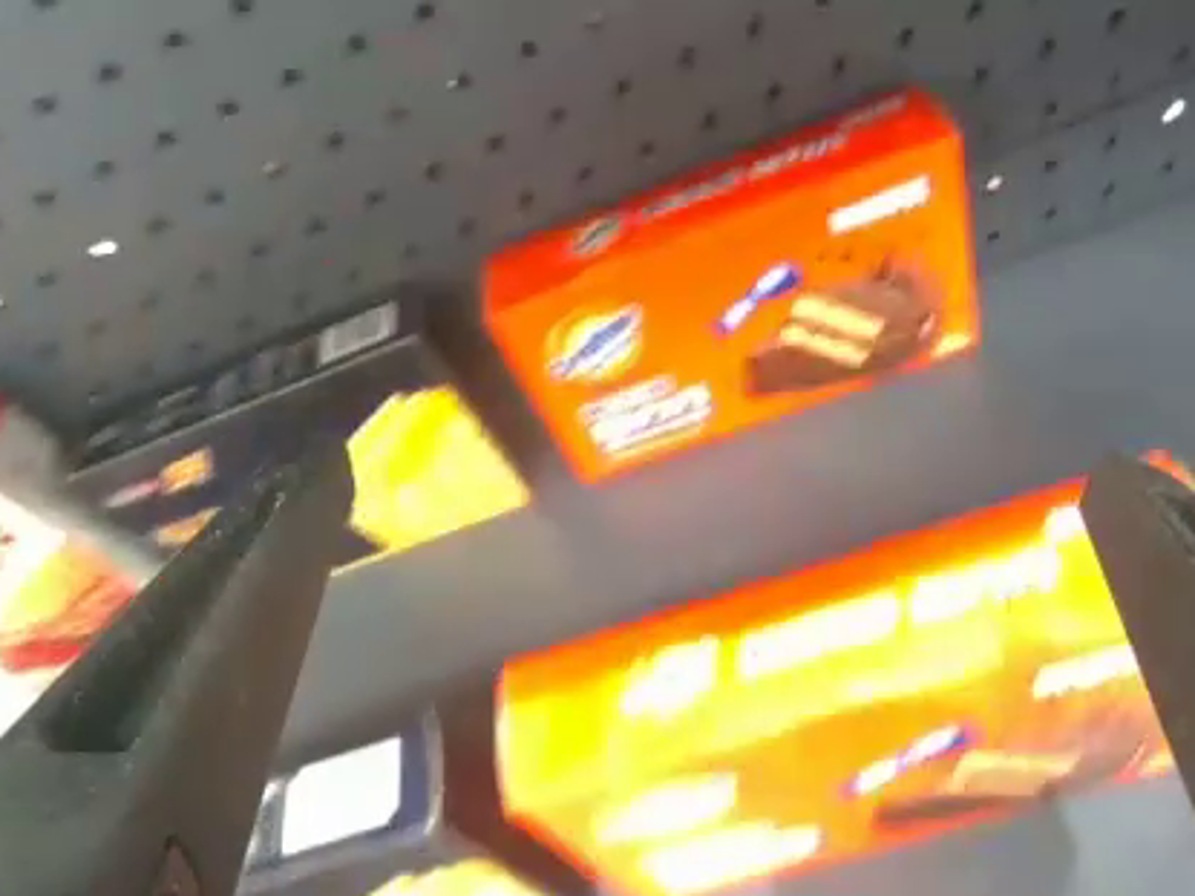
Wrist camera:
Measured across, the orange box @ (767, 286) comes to 10.7 centimeters.
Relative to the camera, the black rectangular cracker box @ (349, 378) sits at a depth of 35.7 centimeters.
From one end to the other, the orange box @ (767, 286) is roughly 17.9 centimeters.
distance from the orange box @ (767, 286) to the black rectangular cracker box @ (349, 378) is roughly 16.1 centimeters
